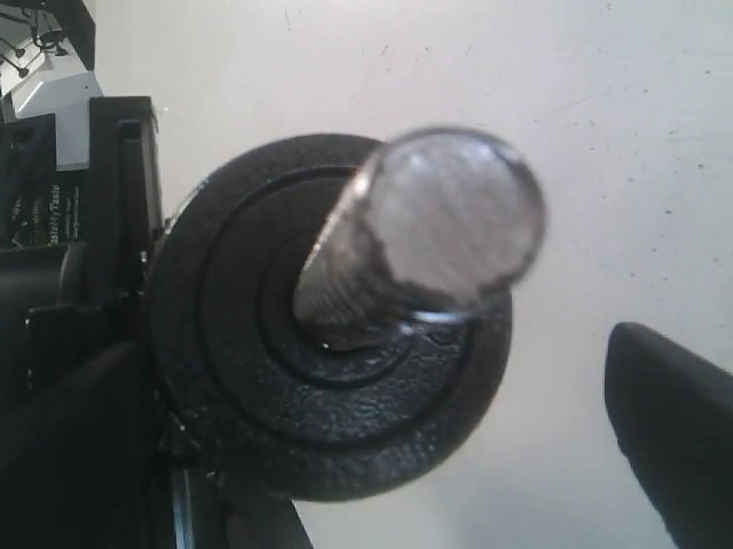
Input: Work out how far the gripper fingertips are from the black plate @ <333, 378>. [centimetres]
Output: 2.3 centimetres
